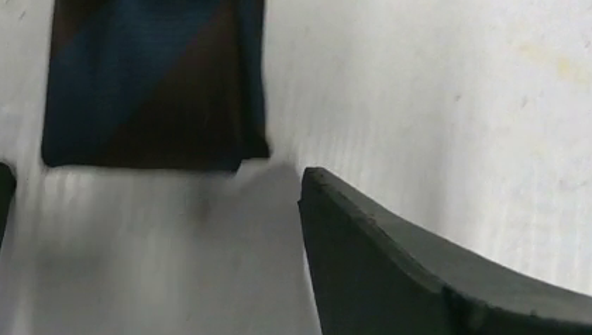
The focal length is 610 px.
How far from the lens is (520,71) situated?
7.01 inches

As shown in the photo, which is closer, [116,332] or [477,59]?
[116,332]

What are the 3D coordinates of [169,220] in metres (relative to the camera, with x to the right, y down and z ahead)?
(-0.032, 0.013, 0.153)

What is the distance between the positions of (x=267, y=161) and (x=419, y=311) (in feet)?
0.26

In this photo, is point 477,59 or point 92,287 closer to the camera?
point 92,287

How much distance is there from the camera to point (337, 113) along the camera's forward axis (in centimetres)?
16.5

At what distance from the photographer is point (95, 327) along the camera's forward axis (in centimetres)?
14.8

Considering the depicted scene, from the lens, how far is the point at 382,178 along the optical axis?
0.17 metres

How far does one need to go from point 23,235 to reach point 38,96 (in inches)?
1.39

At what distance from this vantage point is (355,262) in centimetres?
10.9

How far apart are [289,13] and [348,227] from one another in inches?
2.80

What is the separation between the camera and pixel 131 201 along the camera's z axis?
15.1cm

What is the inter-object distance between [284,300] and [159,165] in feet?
0.16

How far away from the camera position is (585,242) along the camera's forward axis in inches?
7.15

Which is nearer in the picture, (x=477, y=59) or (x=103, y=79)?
(x=103, y=79)

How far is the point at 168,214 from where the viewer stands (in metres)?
0.15

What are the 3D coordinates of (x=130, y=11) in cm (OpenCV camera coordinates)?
(-3.8, -3.6, 13.4)
